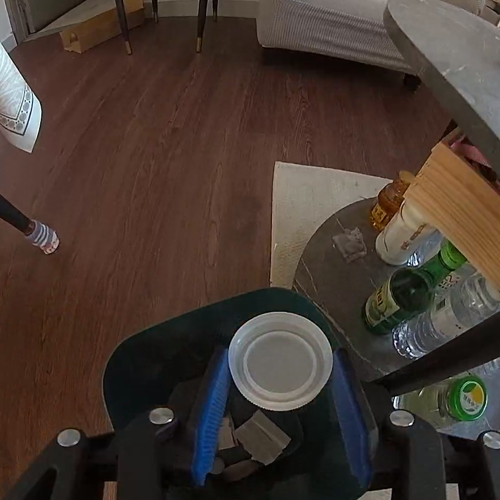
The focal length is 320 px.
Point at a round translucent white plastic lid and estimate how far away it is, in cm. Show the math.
Pixel: (281, 361)
Opposite edges: (236, 386), (324, 334)
Size in pixels = √((324 − 236)² + (386 − 334)²) = 102 px
Actual size ≈ 4.1 cm
Depth = focal length × actual size ÷ size in pixels = 320 × 4.1 ÷ 102 = 12.9 cm
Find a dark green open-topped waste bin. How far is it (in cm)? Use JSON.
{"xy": [136, 373], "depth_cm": 29.6}
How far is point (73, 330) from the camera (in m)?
0.53
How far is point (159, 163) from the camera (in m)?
0.72
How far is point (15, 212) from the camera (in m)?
0.45
